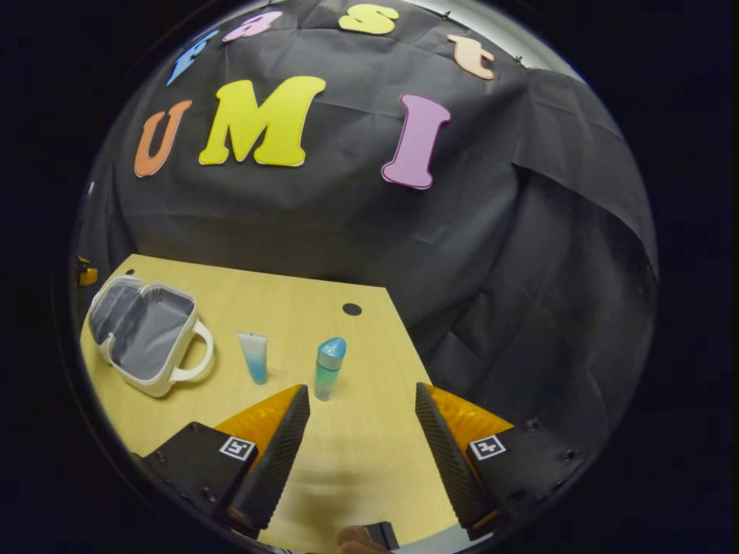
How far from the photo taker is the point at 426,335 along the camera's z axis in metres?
1.082

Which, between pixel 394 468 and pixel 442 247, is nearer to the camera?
pixel 394 468

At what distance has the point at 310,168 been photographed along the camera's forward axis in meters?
0.641

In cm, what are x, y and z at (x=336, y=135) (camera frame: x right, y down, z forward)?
(-8.7, -45.5, 60.3)

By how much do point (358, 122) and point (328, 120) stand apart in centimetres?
8.3

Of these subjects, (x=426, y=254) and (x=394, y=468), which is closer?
(x=394, y=468)

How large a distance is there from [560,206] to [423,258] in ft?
1.802

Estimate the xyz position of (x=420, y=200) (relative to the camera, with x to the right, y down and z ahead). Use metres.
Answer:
(0.160, -0.275, 0.752)

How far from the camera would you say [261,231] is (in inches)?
27.95

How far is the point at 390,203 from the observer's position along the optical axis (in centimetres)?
74.0

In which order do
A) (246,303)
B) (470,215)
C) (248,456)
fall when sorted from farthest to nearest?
(470,215) → (246,303) → (248,456)

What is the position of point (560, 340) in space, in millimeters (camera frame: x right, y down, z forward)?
(643, 218, 645)

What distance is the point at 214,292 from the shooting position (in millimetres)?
613

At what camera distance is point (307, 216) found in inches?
28.17

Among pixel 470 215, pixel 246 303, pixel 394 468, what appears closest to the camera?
pixel 394 468

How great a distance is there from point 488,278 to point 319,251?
2.172 feet

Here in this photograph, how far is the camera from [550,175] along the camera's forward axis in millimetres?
633

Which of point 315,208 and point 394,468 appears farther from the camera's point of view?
point 315,208

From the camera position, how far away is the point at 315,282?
31.99 inches

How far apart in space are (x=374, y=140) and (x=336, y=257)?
1.407 feet

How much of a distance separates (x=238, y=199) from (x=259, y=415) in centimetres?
72.4

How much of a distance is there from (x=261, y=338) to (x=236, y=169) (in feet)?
1.884

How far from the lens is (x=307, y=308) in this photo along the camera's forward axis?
26.60 inches
